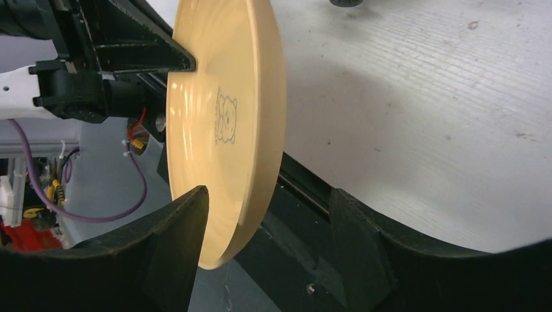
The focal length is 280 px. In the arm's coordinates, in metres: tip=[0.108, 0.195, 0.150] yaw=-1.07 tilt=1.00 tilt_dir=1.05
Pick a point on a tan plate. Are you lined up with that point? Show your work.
Tan plate: at (226, 97)
Spot straight below the gripper: (370, 165)
Error right in the image ~ -0.059 m
Error up in the image ~ 0.055 m
Image right, in the arm's axes = (cos(yaw), sin(yaw)) = (cos(-1.07), sin(-1.07)) = (0.480, -0.877)
Image up, in the arm's axes = (-sin(yaw), cos(yaw)) = (0.877, 0.480)
Move = error right * image right + error up * image up = -0.059 * (0.480, -0.877) + 0.055 * (0.877, 0.480) = (0.020, 0.078) m
Target = tip + move = (0.108, 0.195) + (0.020, 0.078) = (0.128, 0.273) m
Length of the move = sqrt(0.020**2 + 0.078**2) = 0.081 m
Lined up (within 0.02 m)? 0.081 >= 0.02, so no
